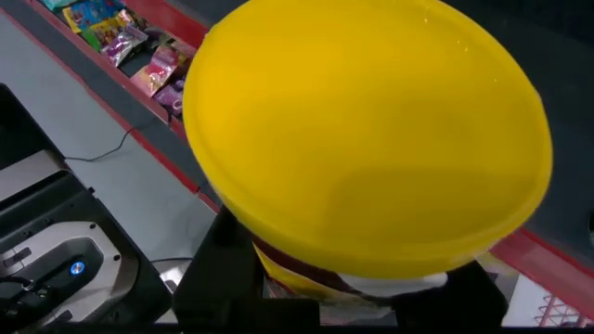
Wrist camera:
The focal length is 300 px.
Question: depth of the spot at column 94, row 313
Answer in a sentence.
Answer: It's about 34.4cm away.

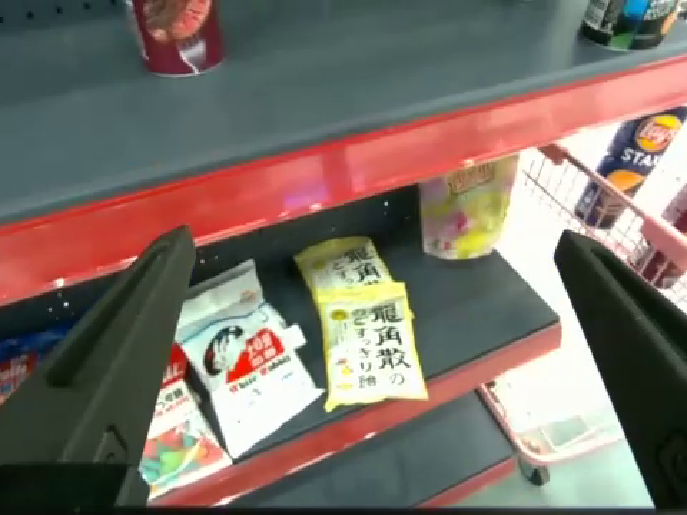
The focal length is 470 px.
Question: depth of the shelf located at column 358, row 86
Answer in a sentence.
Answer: It's about 33.6cm away.

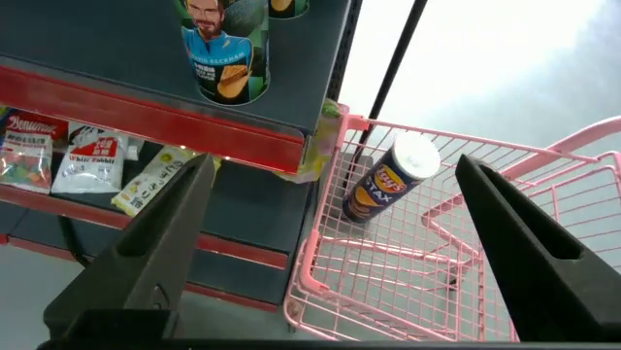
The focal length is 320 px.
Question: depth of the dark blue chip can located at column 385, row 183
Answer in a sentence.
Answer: It's about 45.6cm away.

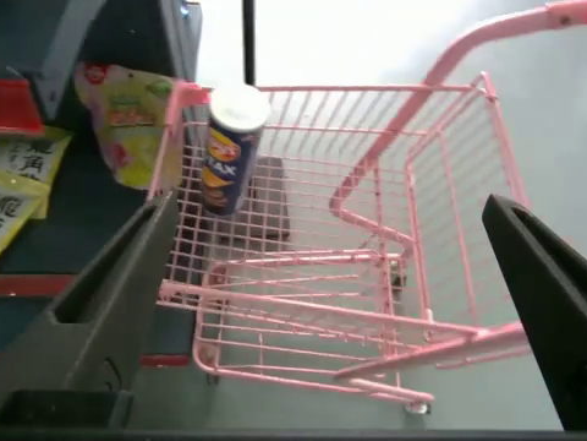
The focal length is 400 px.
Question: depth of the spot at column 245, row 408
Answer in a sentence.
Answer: It's about 105.3cm away.

